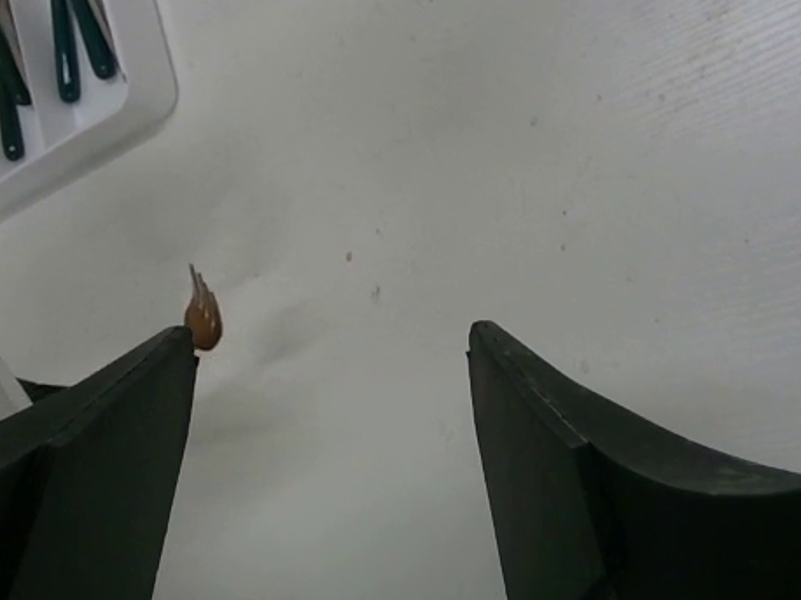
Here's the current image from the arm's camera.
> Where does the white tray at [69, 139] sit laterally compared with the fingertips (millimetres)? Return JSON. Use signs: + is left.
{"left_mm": 185}
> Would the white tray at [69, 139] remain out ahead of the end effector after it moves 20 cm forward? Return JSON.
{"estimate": true}
